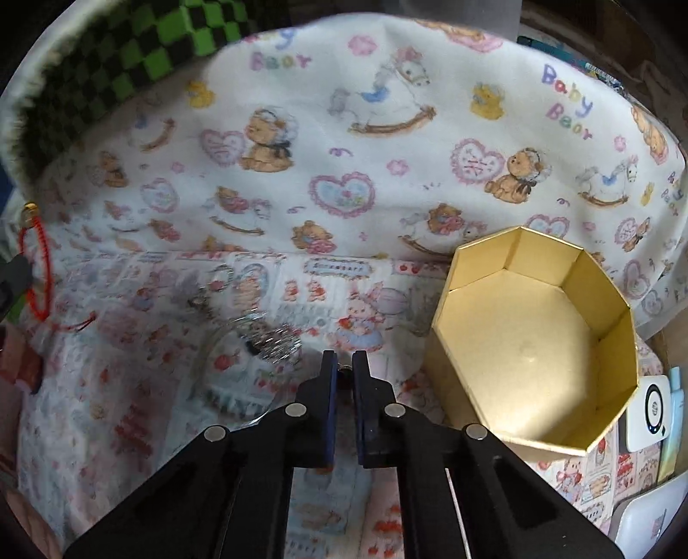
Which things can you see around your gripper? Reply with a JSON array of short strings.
["gold octagonal box", "red cord bracelet", "silver chain jewellery", "white fabric with bear and rocking horse prints", "green and black checkered item", "small white device with a round black ring"]
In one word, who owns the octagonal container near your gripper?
Unknown; the photo can't tell me who owns it.
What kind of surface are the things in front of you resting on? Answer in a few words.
A cloth with colourful cartoon prints
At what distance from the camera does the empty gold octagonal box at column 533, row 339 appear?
Roughly 12.8 centimeters
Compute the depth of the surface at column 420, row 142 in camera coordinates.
Roughly 10.8 centimeters
